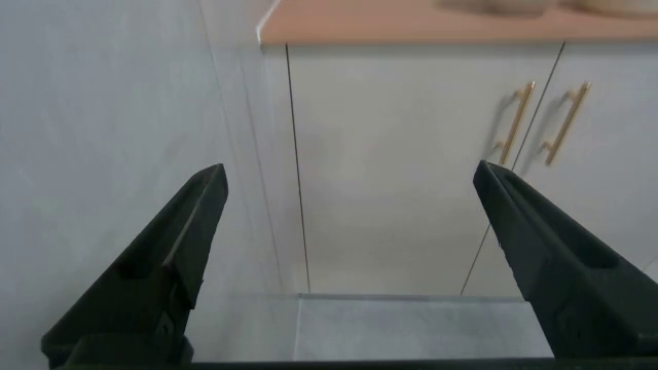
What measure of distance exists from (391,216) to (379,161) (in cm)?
14.0

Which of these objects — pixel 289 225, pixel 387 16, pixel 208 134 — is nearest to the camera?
pixel 208 134

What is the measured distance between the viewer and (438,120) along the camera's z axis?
53.6 cm

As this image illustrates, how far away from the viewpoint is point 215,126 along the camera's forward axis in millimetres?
304

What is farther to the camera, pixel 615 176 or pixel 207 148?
pixel 615 176

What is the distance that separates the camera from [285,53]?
461 millimetres

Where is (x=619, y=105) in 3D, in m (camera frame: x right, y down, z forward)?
(0.459, -0.131, 0.521)

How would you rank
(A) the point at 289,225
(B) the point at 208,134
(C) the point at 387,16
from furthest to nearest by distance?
1. (A) the point at 289,225
2. (C) the point at 387,16
3. (B) the point at 208,134

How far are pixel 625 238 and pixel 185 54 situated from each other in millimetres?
919

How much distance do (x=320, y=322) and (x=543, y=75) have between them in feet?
2.460

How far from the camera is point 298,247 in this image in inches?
28.84

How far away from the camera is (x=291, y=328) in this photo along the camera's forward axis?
789 mm

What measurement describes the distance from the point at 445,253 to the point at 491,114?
0.346 metres

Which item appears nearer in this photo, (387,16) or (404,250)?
(387,16)

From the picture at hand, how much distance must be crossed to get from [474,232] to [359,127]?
1.199 ft

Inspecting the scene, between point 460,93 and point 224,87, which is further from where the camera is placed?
point 460,93

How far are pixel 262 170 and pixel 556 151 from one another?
1.575 feet

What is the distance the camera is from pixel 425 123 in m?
0.540

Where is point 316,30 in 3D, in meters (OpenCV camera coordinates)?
(-0.016, -0.211, 0.444)

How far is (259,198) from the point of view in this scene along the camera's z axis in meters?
0.474

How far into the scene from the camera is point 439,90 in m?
0.503

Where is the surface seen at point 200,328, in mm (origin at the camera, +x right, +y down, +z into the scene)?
(-114, 126, 298)

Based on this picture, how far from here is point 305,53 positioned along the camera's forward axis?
0.462 meters
